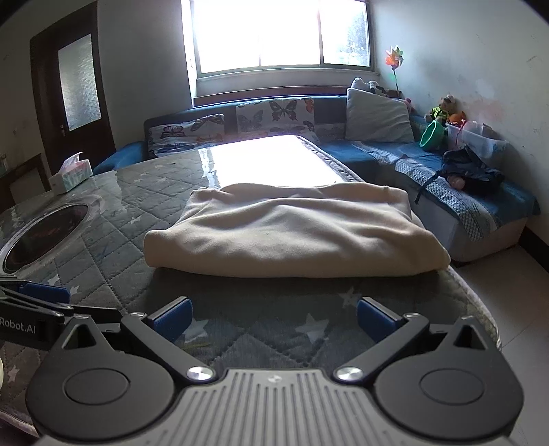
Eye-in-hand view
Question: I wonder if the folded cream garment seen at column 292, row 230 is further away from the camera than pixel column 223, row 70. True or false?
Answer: False

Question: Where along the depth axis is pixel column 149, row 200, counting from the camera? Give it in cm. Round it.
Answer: ~39cm

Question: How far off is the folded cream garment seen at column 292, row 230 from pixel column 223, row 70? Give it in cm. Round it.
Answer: ~281cm

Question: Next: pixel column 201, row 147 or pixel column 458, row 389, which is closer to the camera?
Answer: Pixel column 458, row 389

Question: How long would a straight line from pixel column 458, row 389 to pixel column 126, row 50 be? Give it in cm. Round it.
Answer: ~250cm

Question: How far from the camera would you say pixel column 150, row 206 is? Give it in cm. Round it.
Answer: ~37cm

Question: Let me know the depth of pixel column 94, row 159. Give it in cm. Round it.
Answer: ~202cm

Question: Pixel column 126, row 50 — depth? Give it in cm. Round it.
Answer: ~145cm

